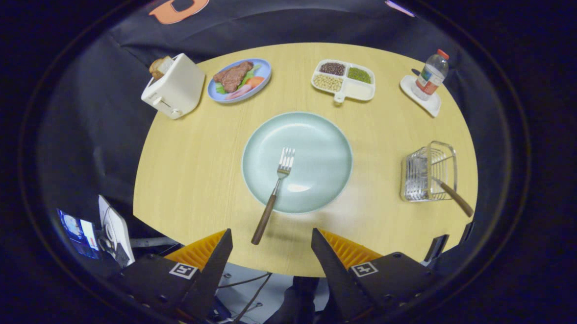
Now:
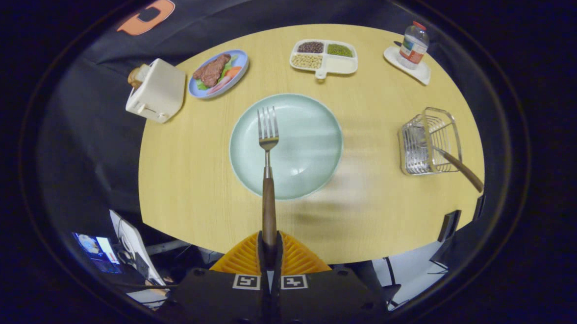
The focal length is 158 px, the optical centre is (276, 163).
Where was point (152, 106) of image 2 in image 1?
[168, 101]
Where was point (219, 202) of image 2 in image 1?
[220, 208]
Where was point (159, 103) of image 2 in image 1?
[175, 98]
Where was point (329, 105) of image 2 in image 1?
[342, 129]
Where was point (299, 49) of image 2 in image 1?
[321, 69]
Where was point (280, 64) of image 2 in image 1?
[301, 81]
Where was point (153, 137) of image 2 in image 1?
[162, 131]
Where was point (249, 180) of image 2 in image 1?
[258, 190]
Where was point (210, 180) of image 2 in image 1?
[215, 185]
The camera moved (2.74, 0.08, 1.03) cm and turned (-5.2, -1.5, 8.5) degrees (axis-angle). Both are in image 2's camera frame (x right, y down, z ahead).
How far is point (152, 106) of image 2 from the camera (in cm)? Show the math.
Same point in image 1: (168, 101)
Lens distortion: too large to triangulate
Estimated depth: about 30.4 cm
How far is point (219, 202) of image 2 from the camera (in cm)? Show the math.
Same point in image 1: (220, 208)
Lens distortion: too large to triangulate
Estimated depth: about 31.3 cm
